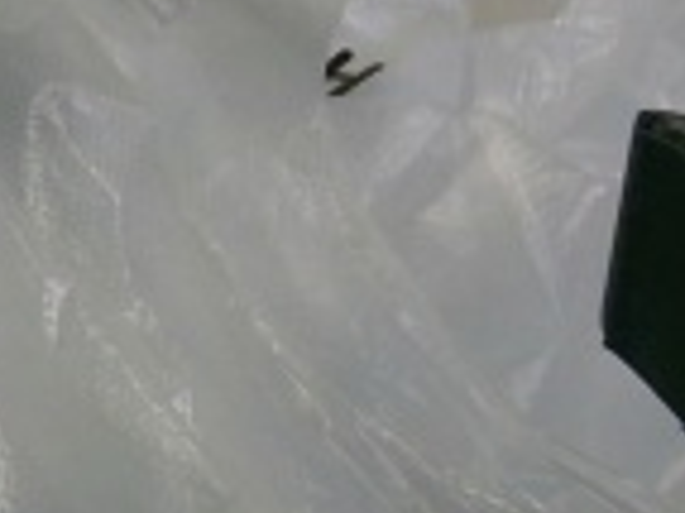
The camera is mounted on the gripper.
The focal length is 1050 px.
is the spot at (146, 31) behind the spot at (529, 218) depth-wise
yes
Tell me the distance from the viewpoint to the spot at (11, 170). Give it in cm. Just the number.
16.2
Can you tell how far the bag @ (275, 155) is from the camera? Give it in cm. Just the number.
16.9
The spot at (141, 160) — depth? Give it in cm. Just the number.
16.6
Say the depth of the spot at (232, 366). Give it in cm. Just the number.
14.0
The spot at (217, 294) — depth? Give it in cm. Just the number.
14.7
